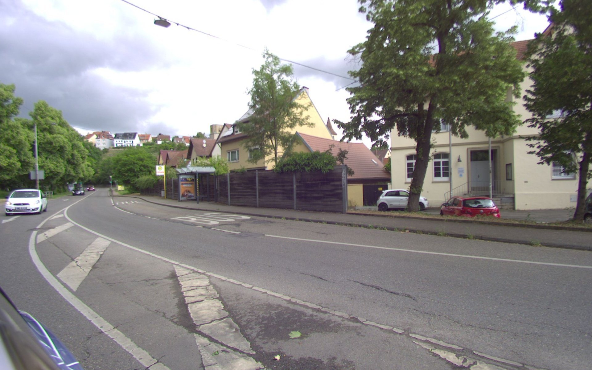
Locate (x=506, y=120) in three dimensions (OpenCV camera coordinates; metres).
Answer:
(8.72, -2.52, 12.49)

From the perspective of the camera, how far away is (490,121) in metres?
13.0

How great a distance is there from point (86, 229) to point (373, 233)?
1031 centimetres

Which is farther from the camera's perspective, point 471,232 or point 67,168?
point 67,168

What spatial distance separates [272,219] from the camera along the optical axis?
13.1 meters

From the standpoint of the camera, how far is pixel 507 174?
70.8 ft

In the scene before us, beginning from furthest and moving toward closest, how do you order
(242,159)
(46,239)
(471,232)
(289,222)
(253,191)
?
(242,159) > (253,191) > (289,222) > (46,239) > (471,232)

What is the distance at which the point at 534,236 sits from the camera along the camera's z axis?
7370 millimetres

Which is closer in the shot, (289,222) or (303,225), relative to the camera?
(303,225)

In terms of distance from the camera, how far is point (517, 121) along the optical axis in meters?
12.2

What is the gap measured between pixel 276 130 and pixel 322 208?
18.9 feet

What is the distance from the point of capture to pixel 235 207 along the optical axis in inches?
732

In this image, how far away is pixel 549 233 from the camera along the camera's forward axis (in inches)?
302

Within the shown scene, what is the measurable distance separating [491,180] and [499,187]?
1.09 m

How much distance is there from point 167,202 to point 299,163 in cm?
1769

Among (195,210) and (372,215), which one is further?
(195,210)

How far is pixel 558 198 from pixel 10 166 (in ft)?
162

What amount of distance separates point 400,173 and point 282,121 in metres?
12.9

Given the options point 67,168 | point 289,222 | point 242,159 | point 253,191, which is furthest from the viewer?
point 67,168

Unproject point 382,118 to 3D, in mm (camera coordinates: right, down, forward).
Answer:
(4890, -3426, 16485)

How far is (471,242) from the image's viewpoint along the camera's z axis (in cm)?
753

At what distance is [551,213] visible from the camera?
17700 millimetres

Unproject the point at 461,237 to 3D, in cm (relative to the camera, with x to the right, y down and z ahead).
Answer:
(449, 138, 814)
